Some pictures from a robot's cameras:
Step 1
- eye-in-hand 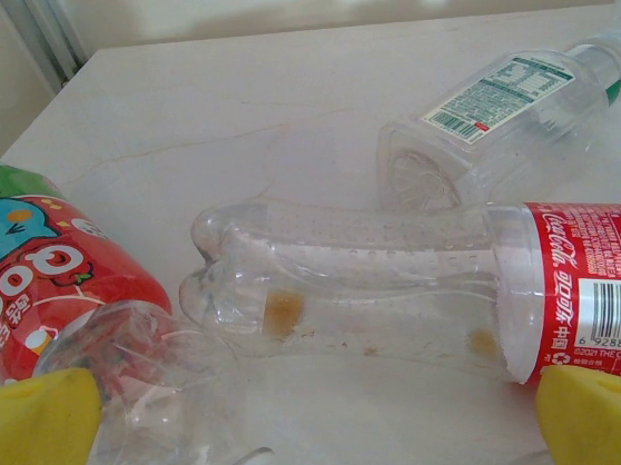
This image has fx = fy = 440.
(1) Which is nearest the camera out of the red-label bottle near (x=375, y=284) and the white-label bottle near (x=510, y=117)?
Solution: The red-label bottle
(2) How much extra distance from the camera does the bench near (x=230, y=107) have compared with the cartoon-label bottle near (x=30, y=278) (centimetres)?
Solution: 17.9 cm
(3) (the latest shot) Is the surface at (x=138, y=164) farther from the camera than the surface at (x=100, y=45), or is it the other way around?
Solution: The surface at (x=100, y=45)
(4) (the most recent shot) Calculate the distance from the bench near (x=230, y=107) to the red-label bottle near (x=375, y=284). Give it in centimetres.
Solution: 22.1 cm
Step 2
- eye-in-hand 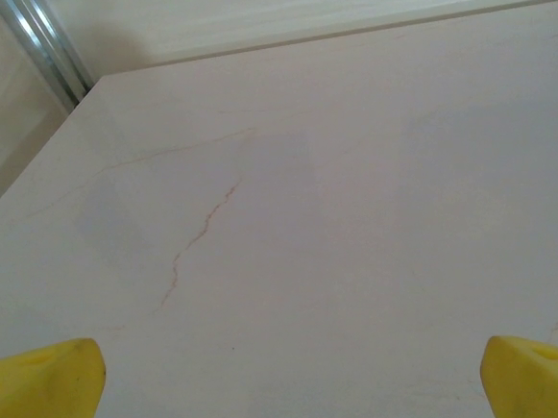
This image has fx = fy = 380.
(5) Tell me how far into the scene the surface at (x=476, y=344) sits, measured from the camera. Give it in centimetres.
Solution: 15.5 cm
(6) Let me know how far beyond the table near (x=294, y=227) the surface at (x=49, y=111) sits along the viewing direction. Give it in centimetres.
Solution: 22.0 cm
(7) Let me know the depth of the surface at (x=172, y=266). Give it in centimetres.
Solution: 22.1 cm
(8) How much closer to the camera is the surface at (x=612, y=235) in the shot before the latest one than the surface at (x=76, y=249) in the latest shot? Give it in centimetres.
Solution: 12.3 cm
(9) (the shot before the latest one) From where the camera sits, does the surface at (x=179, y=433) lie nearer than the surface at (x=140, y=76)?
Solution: Yep
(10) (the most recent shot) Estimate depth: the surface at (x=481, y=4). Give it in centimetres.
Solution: 38.0 cm
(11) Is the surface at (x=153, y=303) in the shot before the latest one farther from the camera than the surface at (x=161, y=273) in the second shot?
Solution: Nope
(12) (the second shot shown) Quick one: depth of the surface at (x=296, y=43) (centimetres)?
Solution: 42.6 cm
